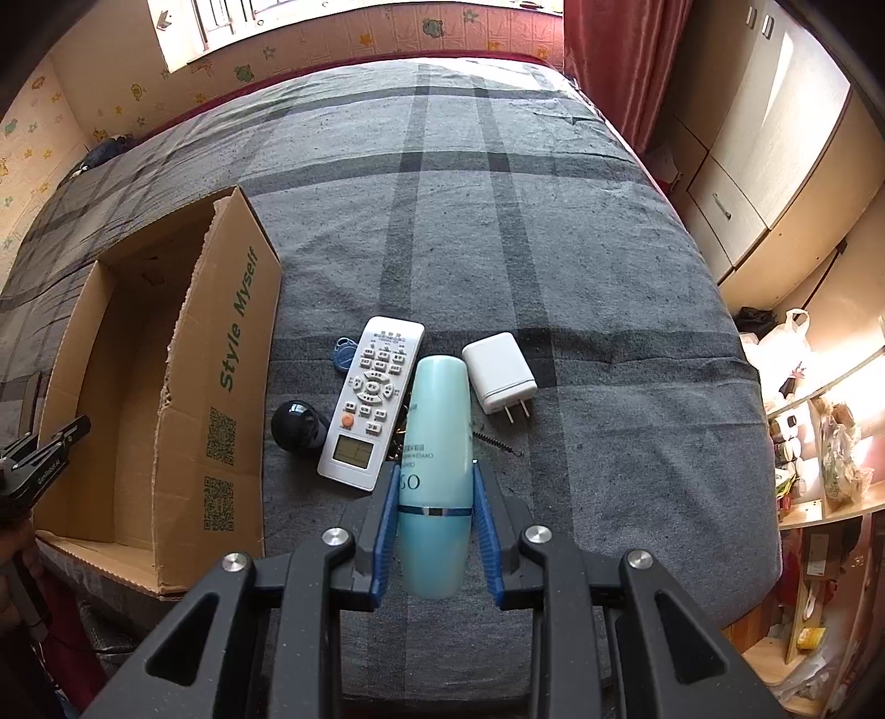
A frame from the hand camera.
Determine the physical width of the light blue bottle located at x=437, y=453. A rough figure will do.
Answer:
2 centimeters
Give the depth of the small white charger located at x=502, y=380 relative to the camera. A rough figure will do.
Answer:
24 centimeters
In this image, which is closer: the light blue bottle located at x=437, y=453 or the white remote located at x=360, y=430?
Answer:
The light blue bottle
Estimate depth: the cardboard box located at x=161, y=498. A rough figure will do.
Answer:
12 centimeters
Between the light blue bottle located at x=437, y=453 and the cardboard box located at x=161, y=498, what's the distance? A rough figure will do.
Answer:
14 centimeters
